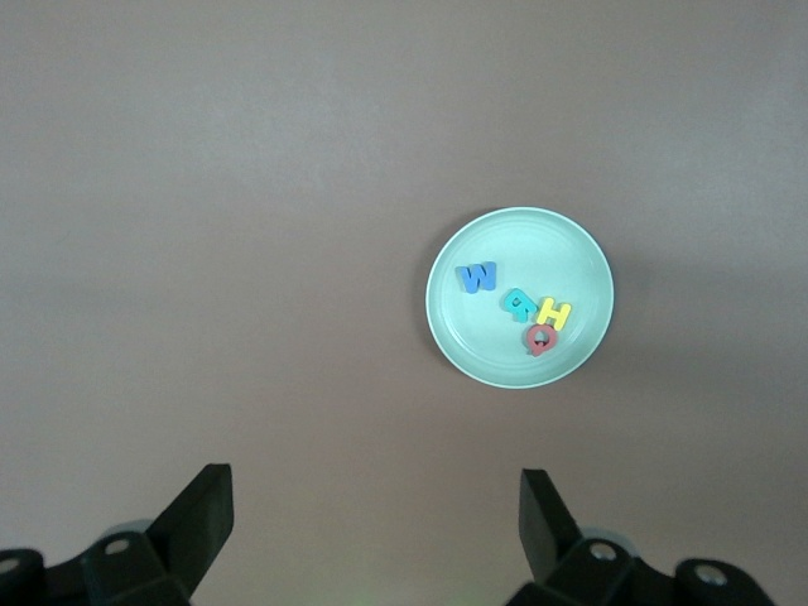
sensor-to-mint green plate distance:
21.1 inches.
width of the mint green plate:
7.8 inches.
